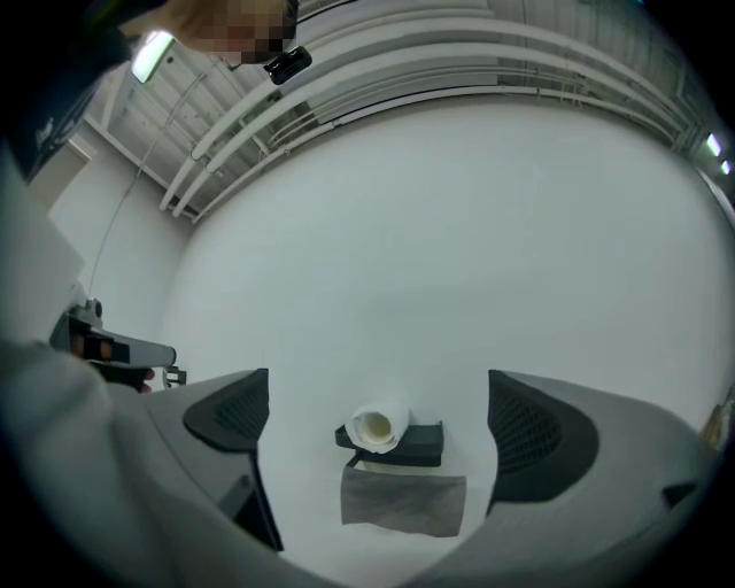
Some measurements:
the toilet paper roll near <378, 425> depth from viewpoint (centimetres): 20.6
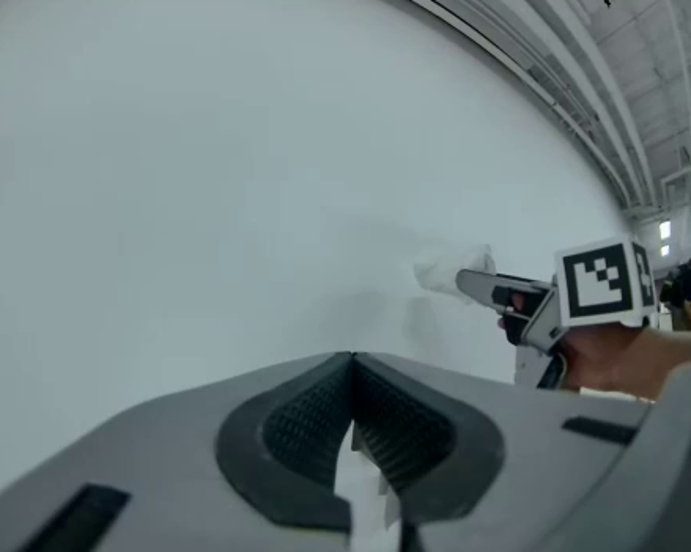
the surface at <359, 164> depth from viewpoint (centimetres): 39.8
